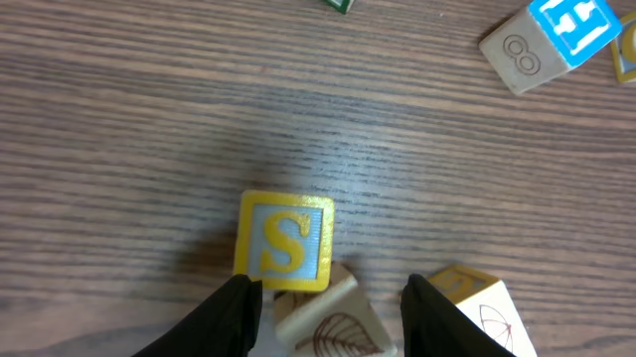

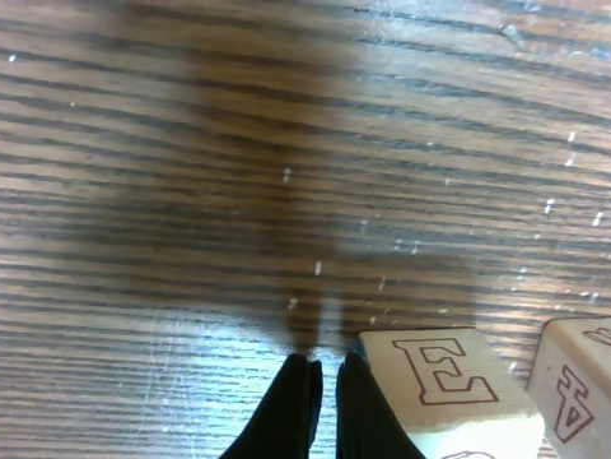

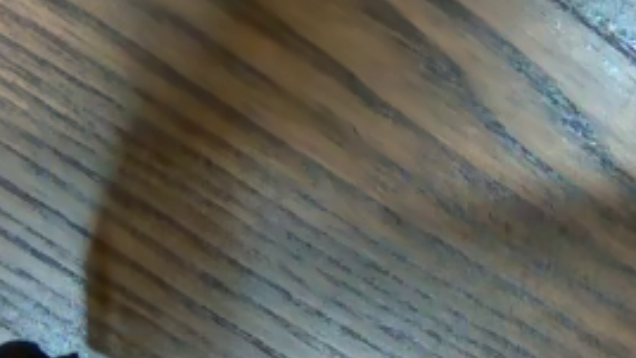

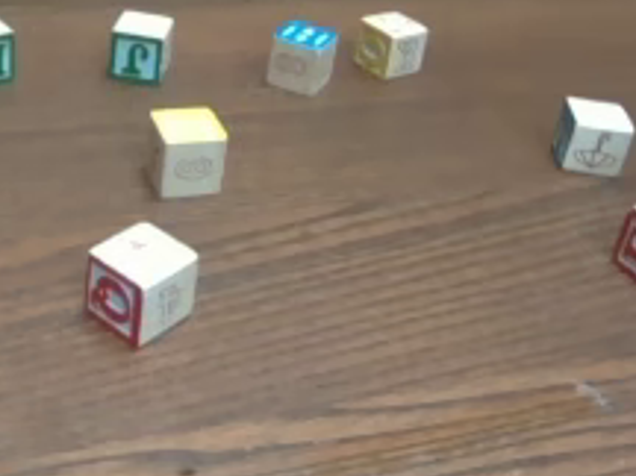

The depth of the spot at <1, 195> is 16.6 inches.
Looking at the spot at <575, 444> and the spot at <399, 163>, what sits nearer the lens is the spot at <575, 444>.
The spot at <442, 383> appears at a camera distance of 14.7 inches.
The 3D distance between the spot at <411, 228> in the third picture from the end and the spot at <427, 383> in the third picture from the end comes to 1.3 inches.
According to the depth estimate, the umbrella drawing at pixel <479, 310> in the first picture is 4.2 inches from the camera.
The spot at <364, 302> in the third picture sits 4.1 inches from the camera.
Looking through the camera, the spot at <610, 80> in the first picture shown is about 6.2 inches away.
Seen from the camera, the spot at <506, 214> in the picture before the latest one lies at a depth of 3.8 inches.
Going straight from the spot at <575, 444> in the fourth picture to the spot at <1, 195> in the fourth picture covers 10.2 inches.
